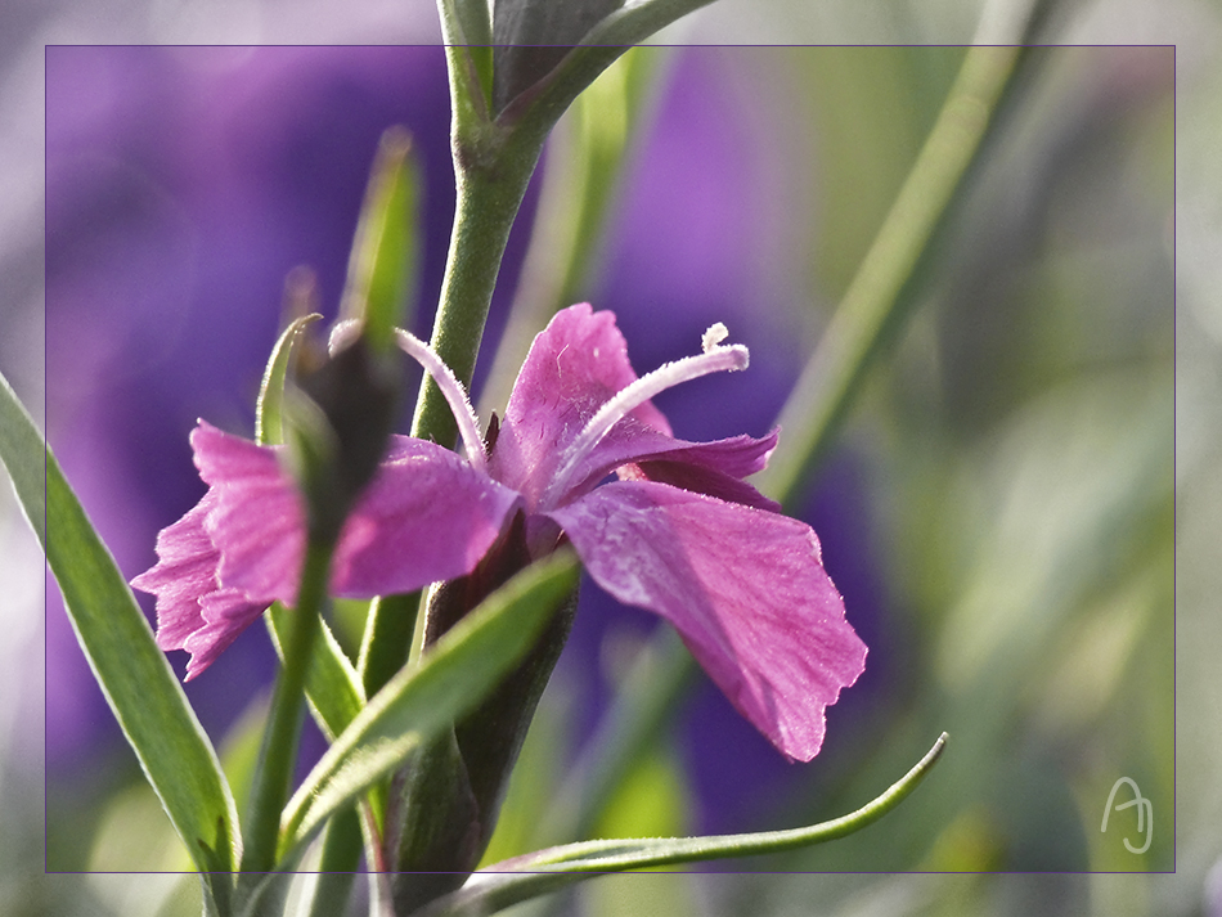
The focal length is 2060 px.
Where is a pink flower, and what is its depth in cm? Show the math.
Location: (560, 494)
Edge pixels: (164, 530), (817, 551)
Apparent size = sqrt((817 - 164)^2 + (551 - 530)^2) = 653 px
True size: about 2.6 cm
Depth = focal length * true size / apparent size = 2060 * 2.6 / 653 = 8.2 cm
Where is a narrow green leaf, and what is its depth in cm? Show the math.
Location: (428, 695)
Edge pixels: (279, 857), (575, 558)
Apparent size = sqrt((575 - 279)^2 + (857 - 558)^2) = 421 px
True size: about 1.5 cm
Depth = focal length * true size / apparent size = 2060 * 1.5 / 421 = 7.3 cm
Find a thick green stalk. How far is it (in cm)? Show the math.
Location: (286, 718)
Edge pixels: (252, 870), (322, 545)
Apparent size = sqrt((322 - 252)^2 + (870 - 545)^2) = 332 px
True size: about 1.2 cm
Depth = focal length * true size / apparent size = 2060 * 1.2 / 332 = 7.4 cm
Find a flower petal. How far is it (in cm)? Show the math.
Location: (377, 531)
Edge pixels: (210, 516), (503, 521)
Apparent size = sqrt((503 - 210)^2 + (521 - 516)^2) = 293 px
True size: about 1.1 cm
Depth = focal length * true size / apparent size = 2060 * 1.1 / 293 = 7.7 cm
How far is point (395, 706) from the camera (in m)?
0.075
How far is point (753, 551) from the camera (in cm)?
8.2
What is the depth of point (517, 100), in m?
0.084
